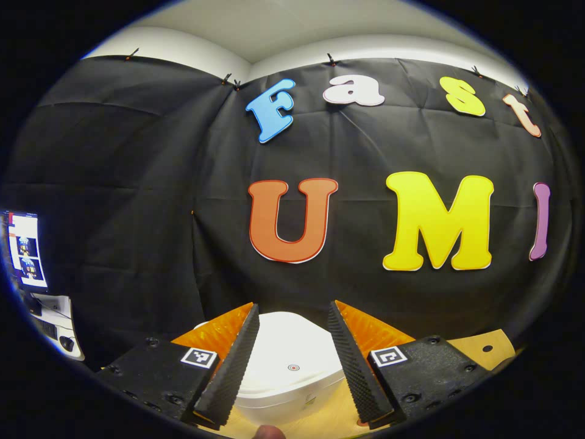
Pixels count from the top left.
If you measured from the camera, would pixel [166, 222] or pixel [403, 184] be closer?
=> pixel [403, 184]
Please determine how far apart pixel [166, 222] and pixel [437, 208] are. I need it in cm.
=> roughly 92.6 cm
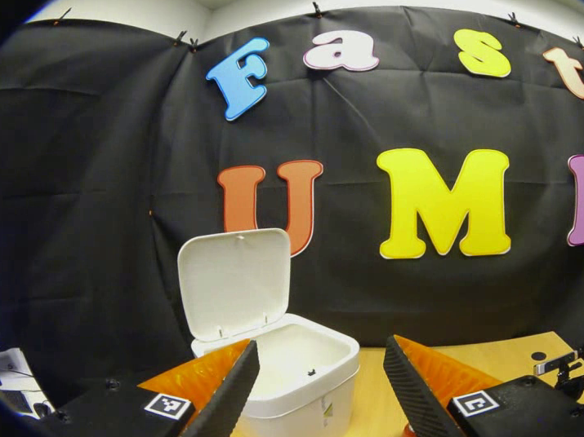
If you measured from the camera, would pixel [437, 297] or the white desktop bin located at [296, 416] be closer?
=> the white desktop bin located at [296, 416]
Please determine how far apart pixel [411, 405] and the white desktop bin located at [296, 416] are. I need it in cm.
=> roughly 25.3 cm
